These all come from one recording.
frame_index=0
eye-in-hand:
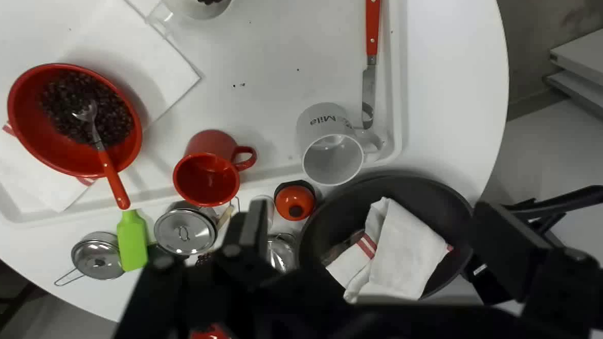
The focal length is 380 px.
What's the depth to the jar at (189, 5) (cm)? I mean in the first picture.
45.7 centimeters.
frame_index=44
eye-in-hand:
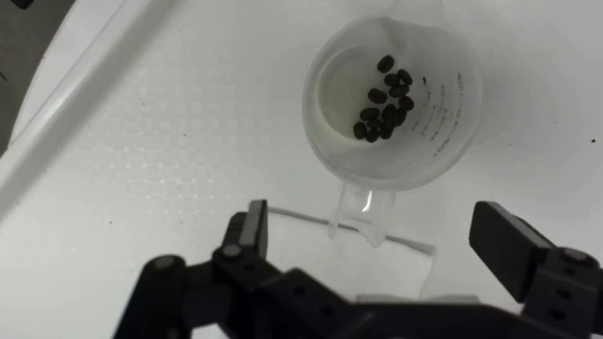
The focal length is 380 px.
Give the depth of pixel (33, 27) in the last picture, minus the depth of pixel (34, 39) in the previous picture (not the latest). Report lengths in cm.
58.0 centimeters.
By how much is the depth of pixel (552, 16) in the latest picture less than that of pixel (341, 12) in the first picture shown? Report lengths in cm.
23.9 centimeters.
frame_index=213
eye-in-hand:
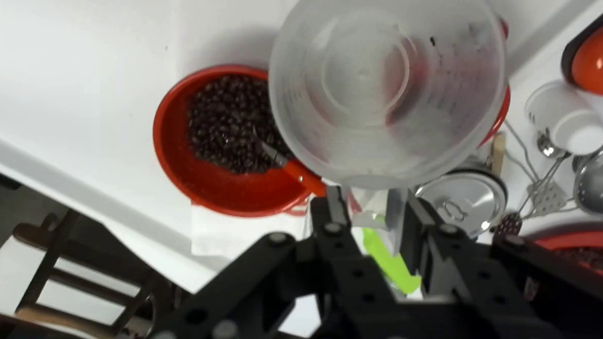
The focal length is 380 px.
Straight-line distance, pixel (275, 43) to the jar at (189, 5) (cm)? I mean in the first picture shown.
11.5 centimeters.
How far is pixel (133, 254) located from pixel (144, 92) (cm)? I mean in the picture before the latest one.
12.5 centimeters.
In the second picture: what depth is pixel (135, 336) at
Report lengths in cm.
8.3 centimeters.
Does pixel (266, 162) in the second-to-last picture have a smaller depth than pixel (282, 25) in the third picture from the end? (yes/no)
Yes.
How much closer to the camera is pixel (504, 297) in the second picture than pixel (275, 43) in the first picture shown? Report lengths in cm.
20.5 centimeters.
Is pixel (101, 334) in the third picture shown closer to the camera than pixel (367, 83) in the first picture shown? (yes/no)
No.
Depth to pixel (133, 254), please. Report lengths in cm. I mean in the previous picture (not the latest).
28.8 centimeters.
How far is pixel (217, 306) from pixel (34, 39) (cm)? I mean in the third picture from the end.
52.6 centimeters.
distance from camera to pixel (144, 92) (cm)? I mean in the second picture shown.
25.6 centimeters.
